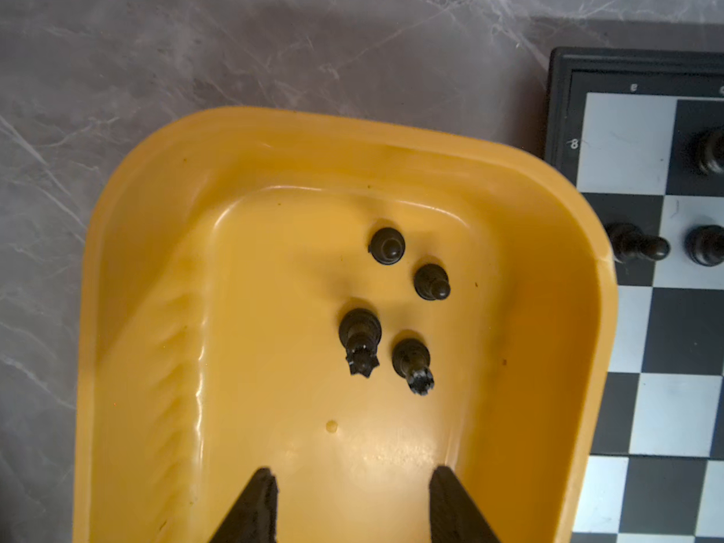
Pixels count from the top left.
| fingertips to the yellow tray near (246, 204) along approach axis | 10.6 cm |
| left or right from the fingertips to the yellow tray | left |
| Vertical direction from the gripper's centerline to the yellow tray in wrist view | up |
